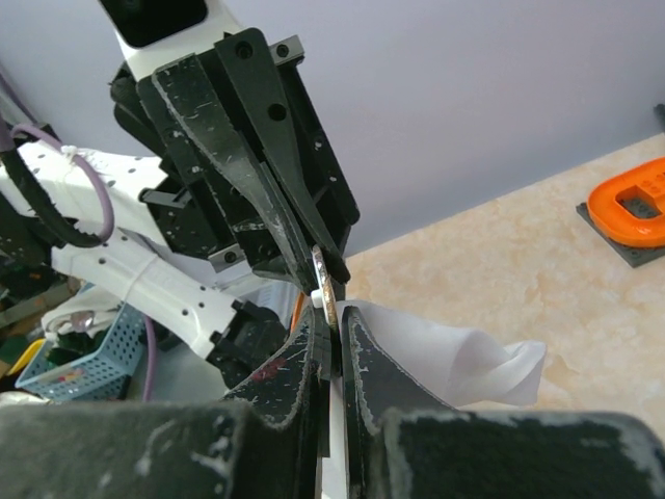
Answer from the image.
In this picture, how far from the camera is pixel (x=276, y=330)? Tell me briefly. That's 21.0 inches.
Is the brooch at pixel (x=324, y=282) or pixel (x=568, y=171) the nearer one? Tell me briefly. The brooch at pixel (x=324, y=282), by the look of it.
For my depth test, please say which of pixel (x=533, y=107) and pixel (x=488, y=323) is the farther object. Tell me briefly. Pixel (x=533, y=107) is more distant.
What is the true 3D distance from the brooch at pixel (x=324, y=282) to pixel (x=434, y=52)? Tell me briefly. My estimate is 22.9 inches.
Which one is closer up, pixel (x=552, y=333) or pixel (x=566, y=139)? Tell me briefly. Pixel (x=552, y=333).
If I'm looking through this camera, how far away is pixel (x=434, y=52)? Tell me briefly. Somewhere near 24.7 inches.
